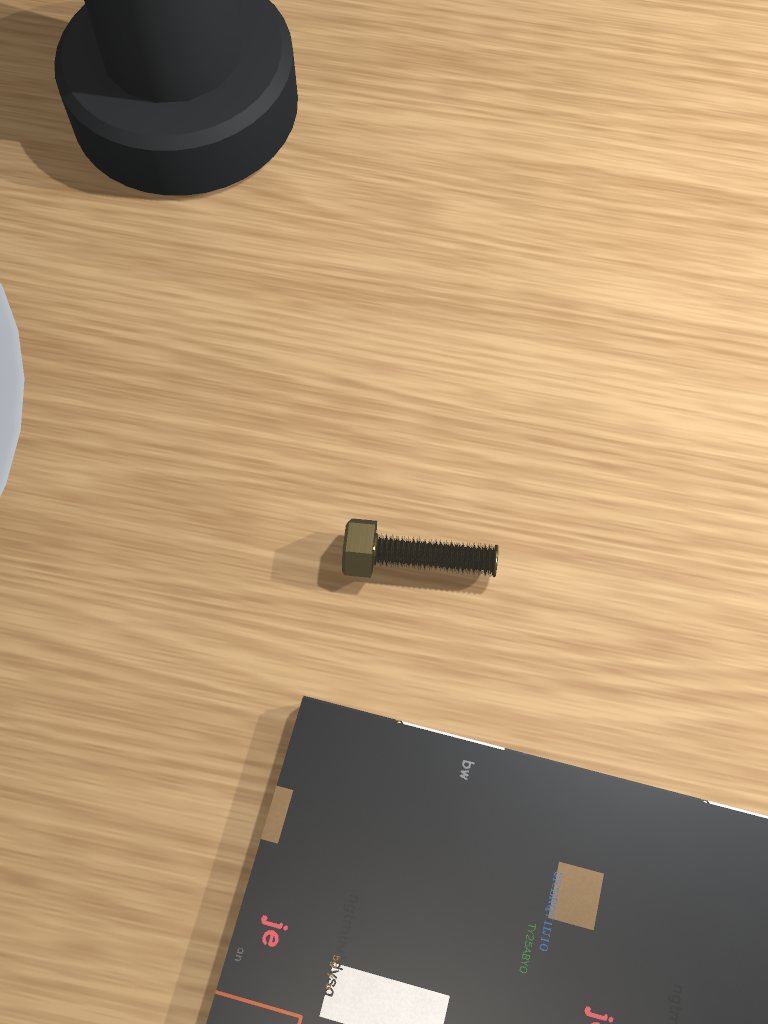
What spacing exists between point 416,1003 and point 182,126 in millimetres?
325

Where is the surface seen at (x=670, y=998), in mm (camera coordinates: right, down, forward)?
(86, 146, 343)

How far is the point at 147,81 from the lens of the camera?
1.433 feet

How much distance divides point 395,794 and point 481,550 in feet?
0.288

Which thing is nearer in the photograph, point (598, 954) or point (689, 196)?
point (598, 954)

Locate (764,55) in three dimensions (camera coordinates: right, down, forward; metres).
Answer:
(0.167, -0.200, 0.500)

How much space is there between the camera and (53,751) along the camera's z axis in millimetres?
383

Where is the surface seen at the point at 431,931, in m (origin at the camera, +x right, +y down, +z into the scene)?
(0.015, 0.129, 0.351)

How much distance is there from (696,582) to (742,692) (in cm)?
4.1

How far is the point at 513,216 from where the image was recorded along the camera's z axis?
467 mm

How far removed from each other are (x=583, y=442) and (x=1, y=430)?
213mm

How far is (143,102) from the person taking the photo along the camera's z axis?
447 mm

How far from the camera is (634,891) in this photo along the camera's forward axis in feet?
1.164

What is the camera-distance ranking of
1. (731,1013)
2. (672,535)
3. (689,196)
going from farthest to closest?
1. (689,196)
2. (672,535)
3. (731,1013)

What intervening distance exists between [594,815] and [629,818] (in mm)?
11

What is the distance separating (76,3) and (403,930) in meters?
0.419

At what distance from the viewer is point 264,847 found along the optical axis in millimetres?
361

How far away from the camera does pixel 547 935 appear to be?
0.350 m

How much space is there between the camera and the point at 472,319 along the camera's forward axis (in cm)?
44.8

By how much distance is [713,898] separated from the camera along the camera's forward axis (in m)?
0.354

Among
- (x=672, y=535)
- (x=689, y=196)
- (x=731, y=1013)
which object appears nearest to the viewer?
(x=731, y=1013)

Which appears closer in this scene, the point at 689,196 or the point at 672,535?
the point at 672,535
